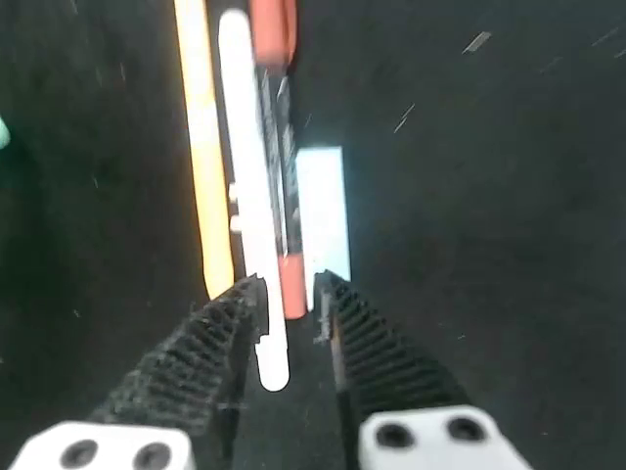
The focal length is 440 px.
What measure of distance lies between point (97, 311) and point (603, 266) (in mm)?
216

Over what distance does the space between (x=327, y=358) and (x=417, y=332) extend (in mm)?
40

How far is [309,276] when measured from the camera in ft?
0.586

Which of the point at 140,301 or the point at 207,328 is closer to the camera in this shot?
the point at 207,328

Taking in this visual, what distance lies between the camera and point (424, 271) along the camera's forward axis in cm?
18.9

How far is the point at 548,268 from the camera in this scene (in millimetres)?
194

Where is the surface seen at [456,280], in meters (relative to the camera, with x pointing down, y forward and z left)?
(0.023, 0.191, -0.064)

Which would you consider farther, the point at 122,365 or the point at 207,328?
the point at 122,365

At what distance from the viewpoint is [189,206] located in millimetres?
178

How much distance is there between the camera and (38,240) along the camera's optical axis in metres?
0.173

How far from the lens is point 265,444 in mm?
190

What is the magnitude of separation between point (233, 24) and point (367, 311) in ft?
0.391

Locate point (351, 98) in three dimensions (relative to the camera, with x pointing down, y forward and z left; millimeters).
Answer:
(-52, 179, -18)

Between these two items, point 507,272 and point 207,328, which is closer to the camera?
point 207,328

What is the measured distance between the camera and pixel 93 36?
0.168 meters

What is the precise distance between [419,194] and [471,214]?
0.025 meters

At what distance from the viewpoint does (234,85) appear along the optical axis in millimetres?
168

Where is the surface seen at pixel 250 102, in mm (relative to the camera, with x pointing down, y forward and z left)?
(-48, 170, 22)

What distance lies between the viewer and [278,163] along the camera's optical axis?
173mm

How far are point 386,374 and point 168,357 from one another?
0.154ft

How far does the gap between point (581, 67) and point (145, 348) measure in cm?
21.6
